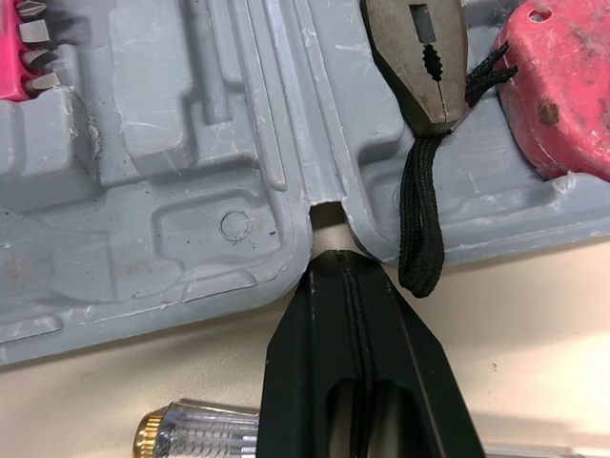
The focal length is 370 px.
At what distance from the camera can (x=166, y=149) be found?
0.094 m

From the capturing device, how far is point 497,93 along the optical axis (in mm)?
106

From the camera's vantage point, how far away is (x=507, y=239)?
0.087 metres

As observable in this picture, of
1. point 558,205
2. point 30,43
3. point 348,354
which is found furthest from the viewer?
point 30,43

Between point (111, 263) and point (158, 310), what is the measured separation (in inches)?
1.05

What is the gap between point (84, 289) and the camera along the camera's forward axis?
0.099 m

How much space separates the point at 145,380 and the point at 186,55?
9.0 centimetres

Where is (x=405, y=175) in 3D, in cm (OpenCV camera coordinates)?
(2.7, -1.4, 9.4)

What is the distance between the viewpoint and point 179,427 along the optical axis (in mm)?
96

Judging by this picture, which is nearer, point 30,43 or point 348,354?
point 348,354

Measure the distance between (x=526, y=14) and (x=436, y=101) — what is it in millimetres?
34

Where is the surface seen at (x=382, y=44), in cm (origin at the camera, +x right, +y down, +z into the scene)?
(2.2, -5.0, 9.8)

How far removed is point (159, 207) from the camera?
0.347 ft

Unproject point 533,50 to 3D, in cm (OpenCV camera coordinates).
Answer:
(5.9, -4.6, 9.1)

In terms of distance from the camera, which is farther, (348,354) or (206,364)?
(206,364)

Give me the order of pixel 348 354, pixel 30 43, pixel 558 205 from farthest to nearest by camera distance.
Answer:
1. pixel 30 43
2. pixel 558 205
3. pixel 348 354

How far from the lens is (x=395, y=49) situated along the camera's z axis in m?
0.098

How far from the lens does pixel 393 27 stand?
9.9cm

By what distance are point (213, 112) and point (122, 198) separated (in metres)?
0.036

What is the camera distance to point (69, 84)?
10.7 cm

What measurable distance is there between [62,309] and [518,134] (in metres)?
0.129

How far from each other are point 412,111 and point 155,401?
10.5 centimetres

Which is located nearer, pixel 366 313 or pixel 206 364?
pixel 366 313
